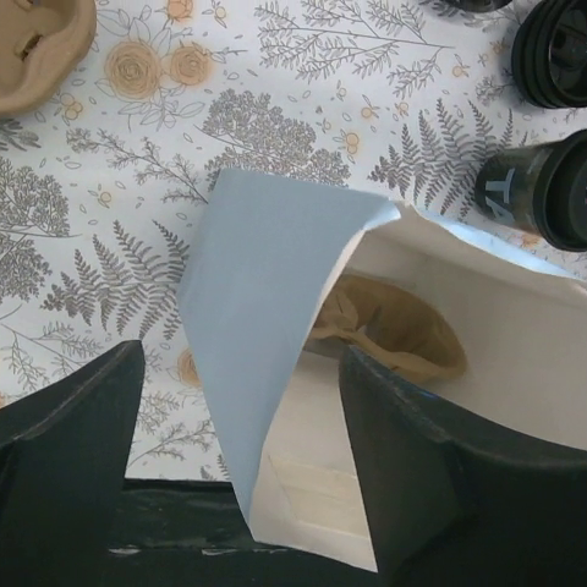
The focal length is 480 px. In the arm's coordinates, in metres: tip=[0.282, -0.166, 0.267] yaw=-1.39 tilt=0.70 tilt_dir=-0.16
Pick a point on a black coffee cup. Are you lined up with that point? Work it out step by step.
Black coffee cup: pixel (572, 192)
Where the gripper would land if lowered straight down: (160, 252)
Offset right in the image ≈ 0.270 m
Offset up in the image ≈ 0.049 m
Image right, in the arm's axes = (cos(yaw), sin(yaw)) = (cos(-1.39), sin(-1.39)) = (0.180, -0.984)
Image up, in the arm's axes = (-sin(yaw), cos(yaw)) = (0.984, 0.180)
Move = offset right * image right + offset up * image up = 0.270 * (0.180, -0.984) + 0.049 * (0.984, 0.180) = (0.097, -0.257) m
Goal = tip + move = (0.282, -0.166) + (0.097, -0.257) = (0.379, -0.423) m
Distance to move = sqrt(0.097^2 + (-0.257)^2) = 0.275 m
Lined up (within 0.02 m)? 0.275 >= 0.02, so no
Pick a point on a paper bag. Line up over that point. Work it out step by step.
Paper bag: pixel (550, 343)
Where the gripper would land if lowered straight down: (160, 252)
Offset right in the image ≈ 0.215 m
Offset up in the image ≈ -0.039 m
Image right, in the arm's axes = (cos(yaw), sin(yaw)) = (cos(-1.39), sin(-1.39)) = (0.180, -0.984)
Image up, in the arm's axes = (-sin(yaw), cos(yaw)) = (0.984, 0.180)
Move = offset right * image right + offset up * image up = 0.215 * (0.180, -0.984) + (-0.039) * (0.984, 0.180) = (0.000, -0.219) m
Goal = tip + move = (0.282, -0.166) + (0.000, -0.219) = (0.282, -0.385) m
Distance to move = sqrt(0.000^2 + (-0.219)^2) = 0.219 m
Lined up to begin with (within 0.02 m)? 0.219 >= 0.02, so no
